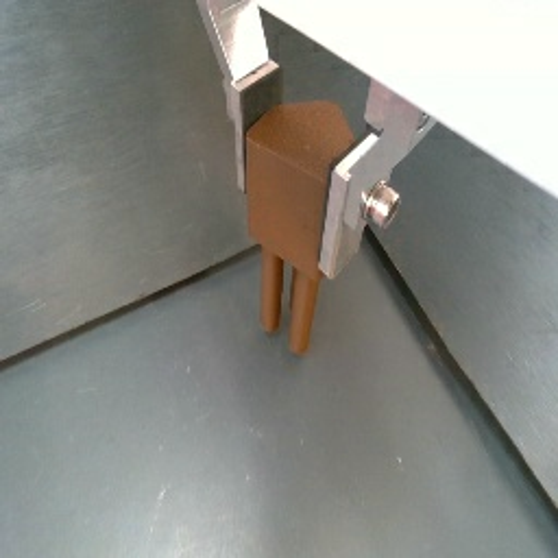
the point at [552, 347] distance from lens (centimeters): 17.5
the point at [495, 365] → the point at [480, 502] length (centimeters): 5.5
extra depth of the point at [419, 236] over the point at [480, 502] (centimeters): 4.6
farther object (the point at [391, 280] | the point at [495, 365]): point at [391, 280]
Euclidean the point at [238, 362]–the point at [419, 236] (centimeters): 13.2
